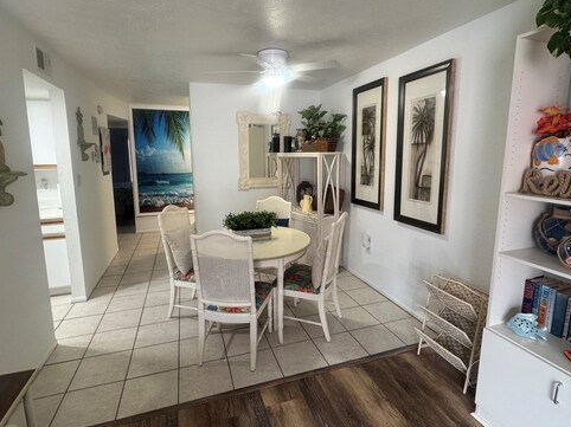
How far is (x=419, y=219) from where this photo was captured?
254 cm

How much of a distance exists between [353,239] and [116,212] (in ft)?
15.2

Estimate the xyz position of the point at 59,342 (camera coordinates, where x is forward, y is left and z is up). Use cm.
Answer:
(243, 176, -100)

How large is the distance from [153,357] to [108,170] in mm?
2969

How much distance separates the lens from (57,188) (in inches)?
132

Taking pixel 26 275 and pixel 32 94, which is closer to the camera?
pixel 26 275

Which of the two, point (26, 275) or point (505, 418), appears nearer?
point (505, 418)

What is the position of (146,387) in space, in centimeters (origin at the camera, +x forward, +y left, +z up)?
(198, 88, -109)

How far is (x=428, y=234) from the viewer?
98.9 inches

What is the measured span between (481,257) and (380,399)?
1.11 meters

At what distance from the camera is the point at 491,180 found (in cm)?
196

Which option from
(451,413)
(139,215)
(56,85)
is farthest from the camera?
(139,215)

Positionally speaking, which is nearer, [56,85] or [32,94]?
[56,85]

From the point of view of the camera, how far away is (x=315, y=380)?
2037 millimetres

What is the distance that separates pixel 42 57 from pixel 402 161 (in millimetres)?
2962

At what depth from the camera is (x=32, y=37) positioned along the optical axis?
6.92 feet

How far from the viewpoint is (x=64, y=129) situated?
2724 millimetres

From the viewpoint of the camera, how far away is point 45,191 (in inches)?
130

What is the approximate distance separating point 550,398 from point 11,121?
10.4ft

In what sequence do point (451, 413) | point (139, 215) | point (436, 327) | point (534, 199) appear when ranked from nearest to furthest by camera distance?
point (534, 199), point (451, 413), point (436, 327), point (139, 215)

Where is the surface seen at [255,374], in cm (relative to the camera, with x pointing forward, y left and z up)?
(210, 20, -107)

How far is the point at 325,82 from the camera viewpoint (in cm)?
361

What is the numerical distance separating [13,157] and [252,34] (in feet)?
5.65
